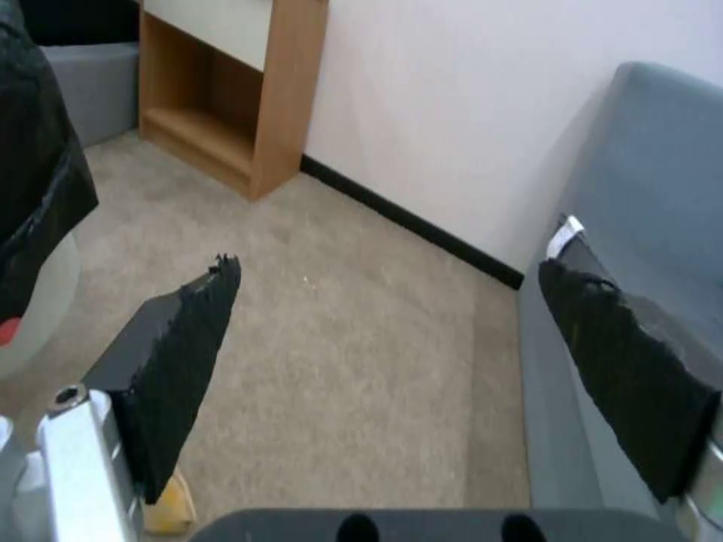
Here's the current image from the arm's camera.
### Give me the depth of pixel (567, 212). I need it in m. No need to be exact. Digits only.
1.01

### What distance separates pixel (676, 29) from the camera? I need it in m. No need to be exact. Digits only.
0.92

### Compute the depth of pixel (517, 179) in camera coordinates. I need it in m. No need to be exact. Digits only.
1.14

